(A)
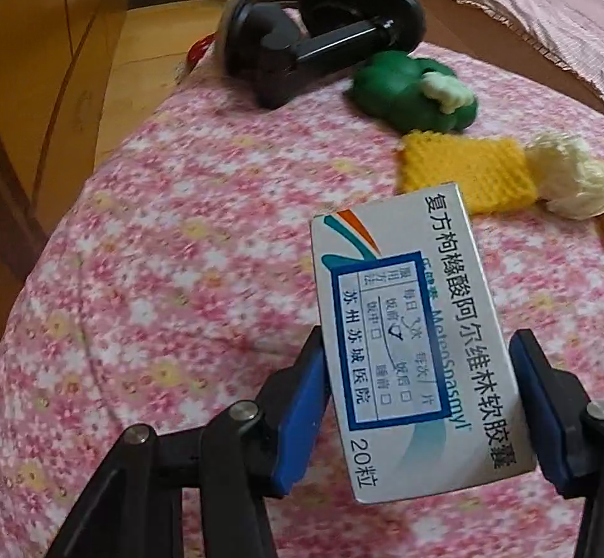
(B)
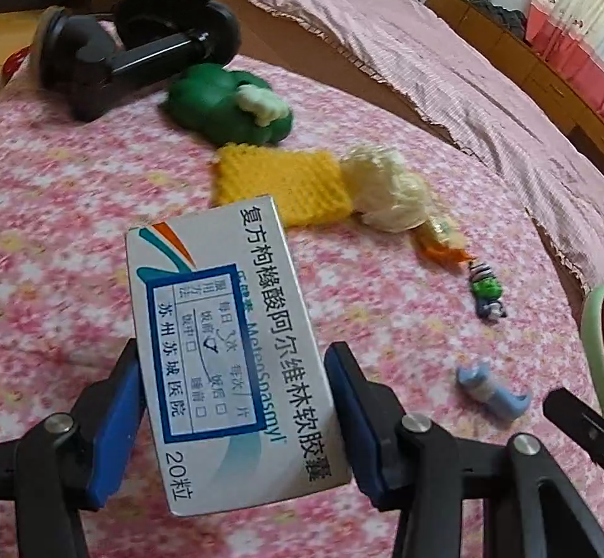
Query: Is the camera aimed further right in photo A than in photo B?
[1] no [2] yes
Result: 1
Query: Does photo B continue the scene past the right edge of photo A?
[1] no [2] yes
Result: 2
